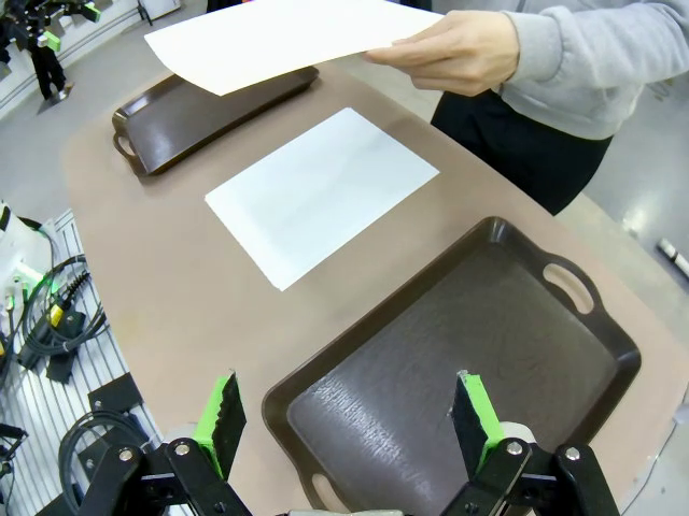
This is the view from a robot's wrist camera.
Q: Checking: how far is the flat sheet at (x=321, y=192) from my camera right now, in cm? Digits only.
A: 56.3
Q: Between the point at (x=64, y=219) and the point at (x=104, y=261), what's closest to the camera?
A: point at (x=104, y=261)
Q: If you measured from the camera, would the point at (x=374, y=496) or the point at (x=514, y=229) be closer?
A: point at (x=374, y=496)
